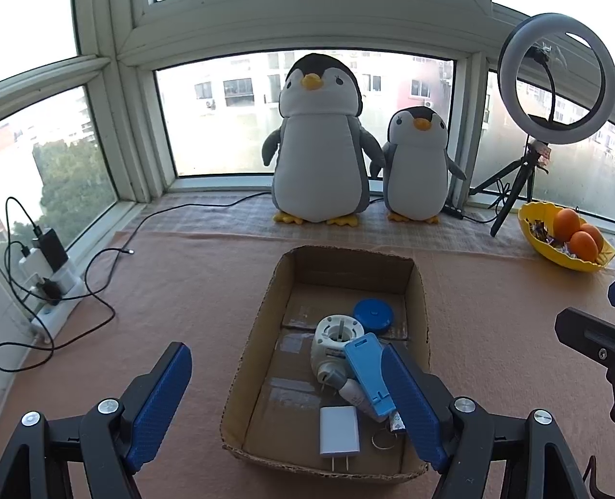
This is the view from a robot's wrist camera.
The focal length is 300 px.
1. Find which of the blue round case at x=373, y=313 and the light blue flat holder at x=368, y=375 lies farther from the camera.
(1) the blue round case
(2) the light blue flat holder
(1)
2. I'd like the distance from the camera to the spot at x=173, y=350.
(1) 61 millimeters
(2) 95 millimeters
(2)
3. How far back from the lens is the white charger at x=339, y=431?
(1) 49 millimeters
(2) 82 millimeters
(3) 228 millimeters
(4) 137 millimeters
(3)
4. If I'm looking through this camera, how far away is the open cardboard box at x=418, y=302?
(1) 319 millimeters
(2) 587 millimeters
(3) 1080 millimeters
(1)
